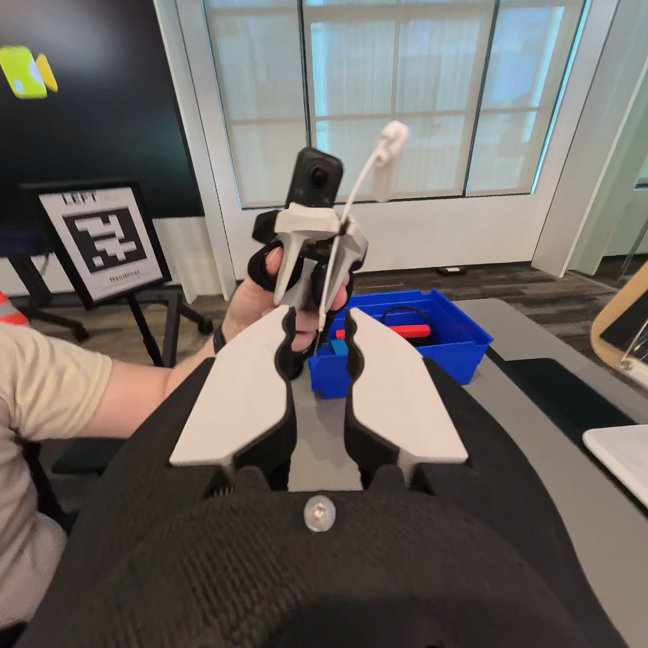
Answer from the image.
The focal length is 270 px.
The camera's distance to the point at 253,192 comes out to 103.3 inches.
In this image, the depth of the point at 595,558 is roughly 10.7 inches.
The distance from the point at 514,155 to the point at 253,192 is 100.7 inches.
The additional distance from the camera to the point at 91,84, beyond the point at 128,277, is 8.8 inches.
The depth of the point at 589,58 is 89.4 inches.
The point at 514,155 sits 103.9 inches from the camera.
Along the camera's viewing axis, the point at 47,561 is 13.3 inches out.
